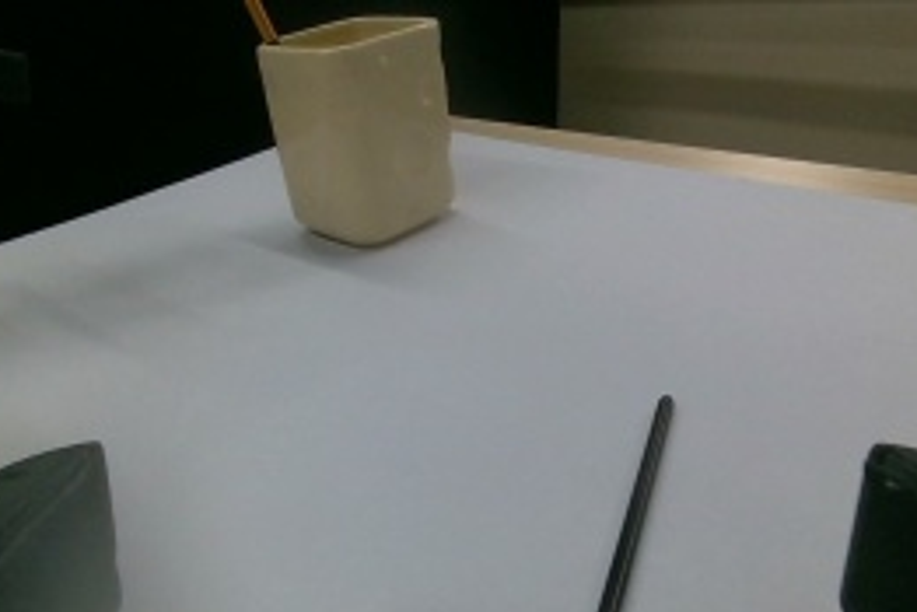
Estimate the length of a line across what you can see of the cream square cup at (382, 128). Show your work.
True span ≈ 9.8 cm
Opposite edges: (276, 142), (446, 121)
Span in the image = √((446 - 276)² + (142 - 121)²) = 171 px
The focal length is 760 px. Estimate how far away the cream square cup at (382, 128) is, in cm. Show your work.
Distance from the camera = focal length · true span / span in the image = 760 · 9.8 / 171 = 43.6 cm
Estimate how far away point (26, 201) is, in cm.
88.9
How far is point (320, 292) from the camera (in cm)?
40.6
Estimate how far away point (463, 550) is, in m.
0.236
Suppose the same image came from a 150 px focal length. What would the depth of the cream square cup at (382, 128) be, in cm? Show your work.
Distance from the camera = focal length · true span / span in the image = 150 · 9.8 / 171 = 8.6 cm
